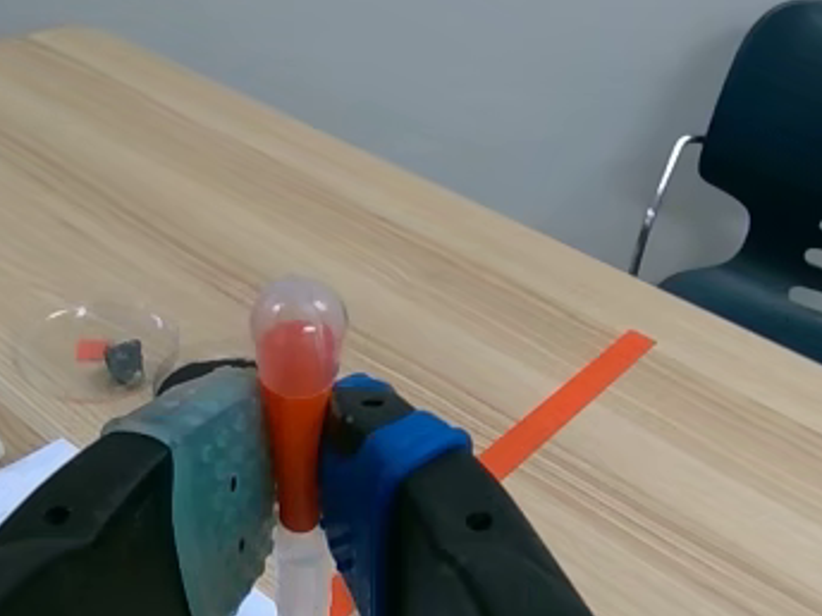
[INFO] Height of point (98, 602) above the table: 27.3 centimetres
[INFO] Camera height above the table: 34.4 centimetres
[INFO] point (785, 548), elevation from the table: 0.0 centimetres
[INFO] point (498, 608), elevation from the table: 28.5 centimetres
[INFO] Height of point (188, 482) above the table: 27.1 centimetres
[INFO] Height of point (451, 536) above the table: 28.1 centimetres
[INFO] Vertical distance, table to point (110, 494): 27.8 centimetres
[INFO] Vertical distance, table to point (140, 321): 0.0 centimetres
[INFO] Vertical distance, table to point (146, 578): 26.9 centimetres
